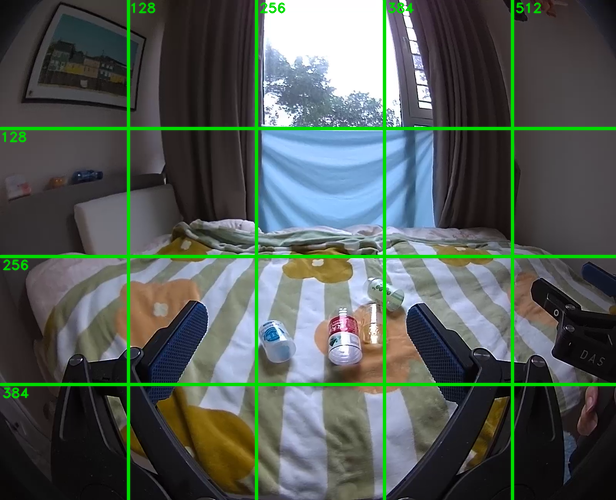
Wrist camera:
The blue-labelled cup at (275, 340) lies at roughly 41.3 centimetres from the camera.
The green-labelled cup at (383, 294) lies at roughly 57.0 centimetres from the camera.
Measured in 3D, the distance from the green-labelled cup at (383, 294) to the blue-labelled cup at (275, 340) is 30.2 centimetres.
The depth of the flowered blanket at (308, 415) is 29.1 centimetres.
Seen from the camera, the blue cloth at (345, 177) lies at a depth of 133.4 centimetres.
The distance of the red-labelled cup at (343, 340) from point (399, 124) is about 132.8 centimetres.
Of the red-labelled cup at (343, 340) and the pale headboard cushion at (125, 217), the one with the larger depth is the pale headboard cushion.
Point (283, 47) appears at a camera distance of 115.0 centimetres.
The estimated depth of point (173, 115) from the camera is 107.4 centimetres.
